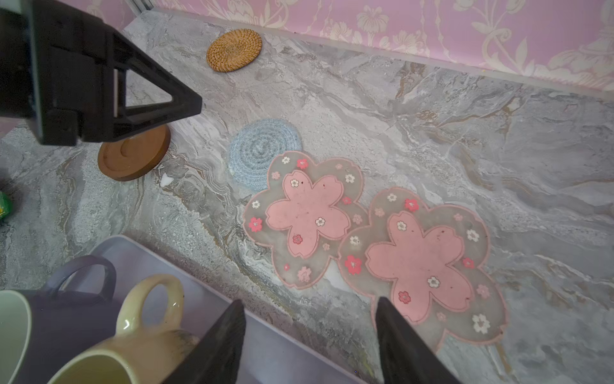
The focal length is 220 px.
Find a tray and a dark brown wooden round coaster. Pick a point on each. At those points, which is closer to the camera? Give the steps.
Tray: pixel (276, 359), depth ≈ 20.2 cm
Dark brown wooden round coaster: pixel (129, 157), depth ≈ 32.6 cm
Depths: 20.2 < 32.6
Closer: tray
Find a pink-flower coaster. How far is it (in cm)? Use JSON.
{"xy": [414, 259], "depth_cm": 22.1}
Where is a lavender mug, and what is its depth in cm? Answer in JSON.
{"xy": [54, 323], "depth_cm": 17.4}
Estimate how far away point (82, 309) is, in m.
0.20
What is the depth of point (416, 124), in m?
0.28
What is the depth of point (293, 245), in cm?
24.4
